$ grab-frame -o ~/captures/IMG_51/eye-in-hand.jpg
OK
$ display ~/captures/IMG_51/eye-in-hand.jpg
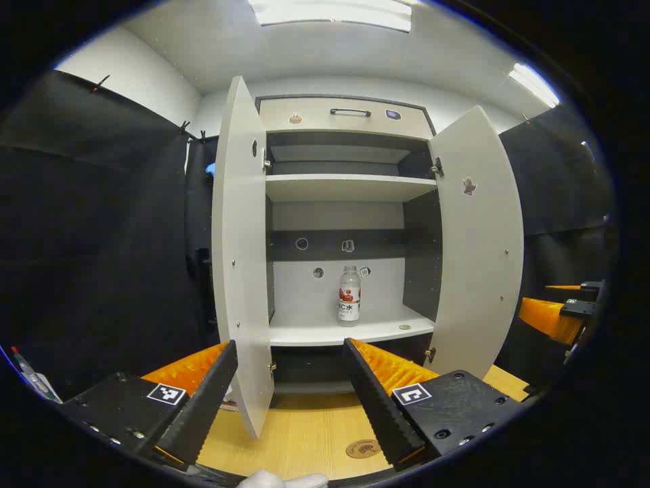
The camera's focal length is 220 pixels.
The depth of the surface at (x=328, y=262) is 742 mm.
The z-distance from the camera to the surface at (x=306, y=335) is 524 mm.
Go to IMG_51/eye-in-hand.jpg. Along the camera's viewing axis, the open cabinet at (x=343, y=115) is 477 mm out.
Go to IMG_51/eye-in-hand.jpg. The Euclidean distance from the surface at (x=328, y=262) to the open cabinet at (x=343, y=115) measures 523 mm.
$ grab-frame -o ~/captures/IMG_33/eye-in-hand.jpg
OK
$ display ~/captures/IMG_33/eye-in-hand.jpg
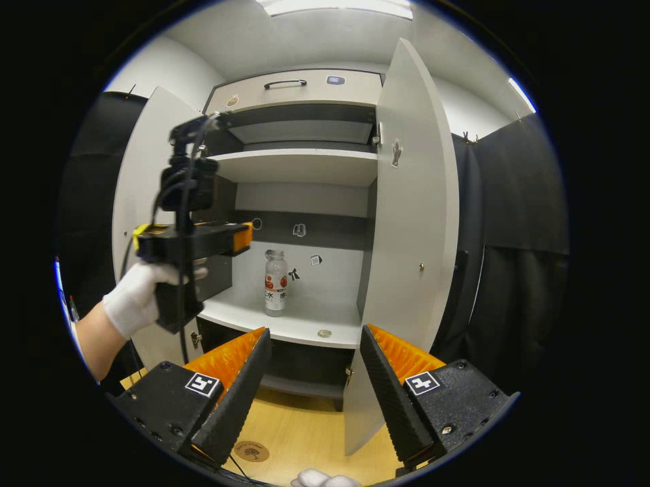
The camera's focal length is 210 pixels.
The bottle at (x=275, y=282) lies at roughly 543 mm from the camera.
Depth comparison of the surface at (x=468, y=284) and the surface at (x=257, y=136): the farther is the surface at (x=468, y=284).
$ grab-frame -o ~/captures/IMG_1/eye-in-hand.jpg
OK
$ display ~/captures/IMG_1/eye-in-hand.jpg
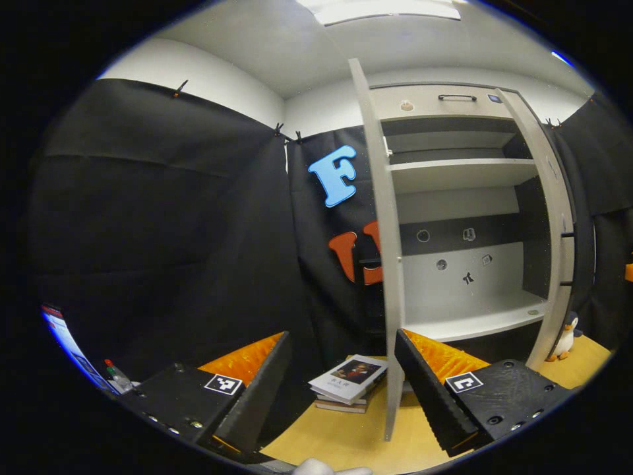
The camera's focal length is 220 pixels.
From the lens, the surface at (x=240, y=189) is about 803 mm away.
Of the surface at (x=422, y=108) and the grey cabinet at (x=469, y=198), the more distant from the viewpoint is the grey cabinet at (x=469, y=198).
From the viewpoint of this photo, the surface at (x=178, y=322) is 526 mm away.
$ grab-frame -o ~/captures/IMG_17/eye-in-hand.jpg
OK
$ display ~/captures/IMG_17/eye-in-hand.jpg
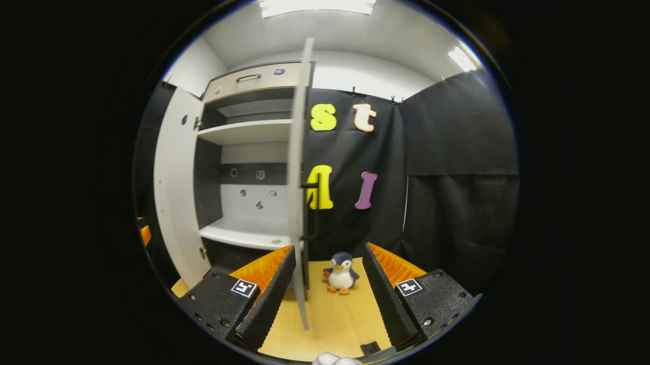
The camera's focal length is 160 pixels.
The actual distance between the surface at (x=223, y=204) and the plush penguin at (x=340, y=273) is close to 711 mm.
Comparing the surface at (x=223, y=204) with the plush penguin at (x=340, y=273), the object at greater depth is the surface at (x=223, y=204).
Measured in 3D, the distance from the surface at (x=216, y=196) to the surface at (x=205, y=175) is 161 mm.
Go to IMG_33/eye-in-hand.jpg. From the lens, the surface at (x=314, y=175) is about 576 mm away.
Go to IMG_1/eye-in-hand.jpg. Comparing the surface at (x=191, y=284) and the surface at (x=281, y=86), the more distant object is the surface at (x=281, y=86).
